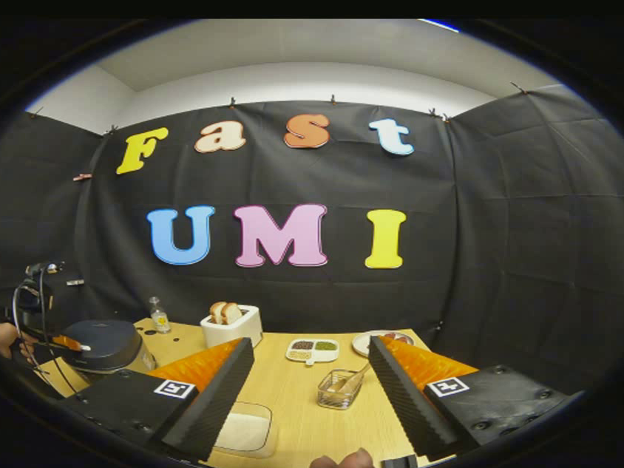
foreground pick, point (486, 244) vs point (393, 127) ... point (486, 244)
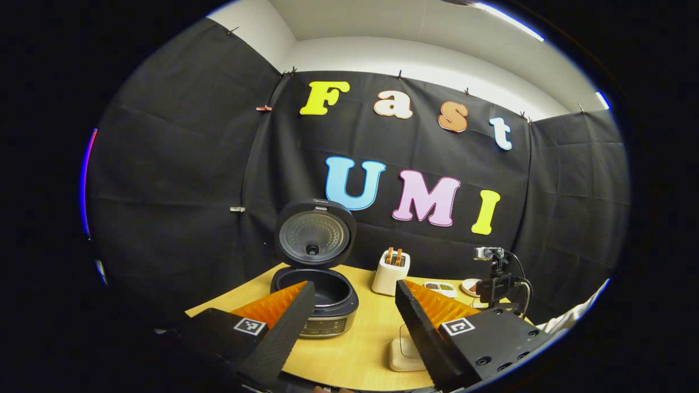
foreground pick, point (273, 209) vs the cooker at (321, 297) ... the cooker at (321, 297)
